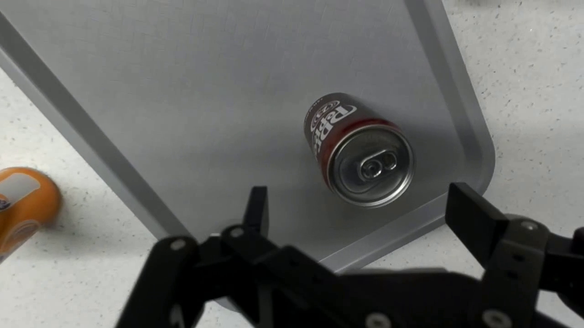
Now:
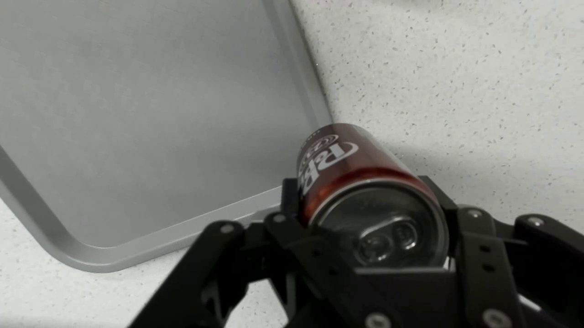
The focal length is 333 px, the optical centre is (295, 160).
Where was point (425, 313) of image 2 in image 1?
on the gripper
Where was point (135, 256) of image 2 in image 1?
hidden
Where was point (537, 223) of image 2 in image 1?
on the gripper
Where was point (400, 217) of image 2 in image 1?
moved
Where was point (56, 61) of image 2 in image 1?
[220, 118]
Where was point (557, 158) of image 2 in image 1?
out of view
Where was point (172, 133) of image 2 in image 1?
hidden
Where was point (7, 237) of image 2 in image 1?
hidden
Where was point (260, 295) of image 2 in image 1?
hidden
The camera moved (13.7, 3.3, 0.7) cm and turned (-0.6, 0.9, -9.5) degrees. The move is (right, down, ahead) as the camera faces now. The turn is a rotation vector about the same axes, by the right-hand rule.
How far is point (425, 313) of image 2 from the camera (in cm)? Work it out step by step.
Match in image 1: it moves with the camera, so can't triangulate
Depth by eye ~ 7.8 cm
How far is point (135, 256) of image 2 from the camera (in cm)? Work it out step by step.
Match in image 1: hidden, so can't triangulate
Depth by eye ~ 33.8 cm
